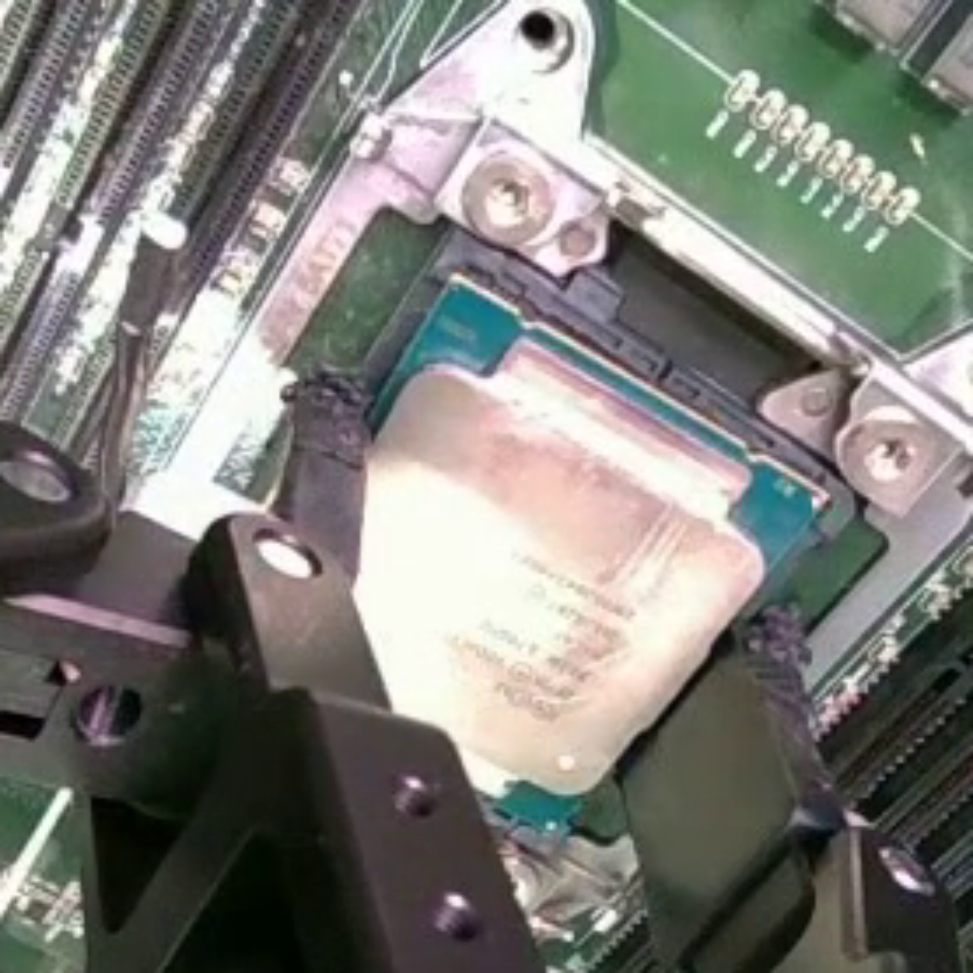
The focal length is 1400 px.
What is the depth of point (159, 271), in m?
0.140
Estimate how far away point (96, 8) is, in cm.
12.7
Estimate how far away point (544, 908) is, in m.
0.179
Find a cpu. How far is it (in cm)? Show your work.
Location: (533, 526)
Endpoints: (367, 448), (699, 669)
Size in pixels = sqrt((699 - 367)^2 + (669 - 448)^2) = 399 px
Actual size: about 4.3 cm
Distance from the camera = focal length * actual size / size in pixels = 1400 * 4.3 / 399 = 15.1 cm
